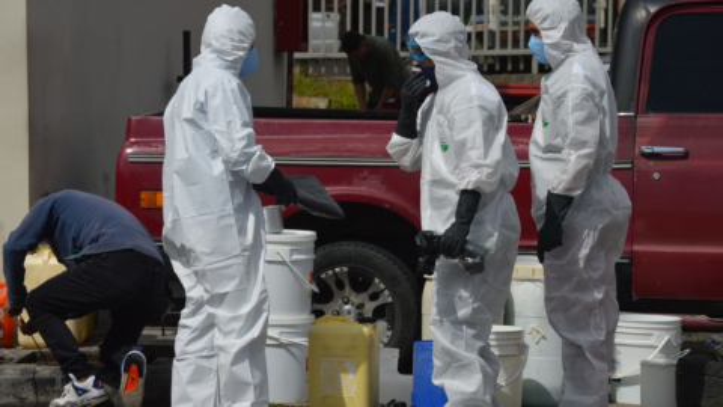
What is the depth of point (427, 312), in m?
13.633
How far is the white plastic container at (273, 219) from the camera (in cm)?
1276.6
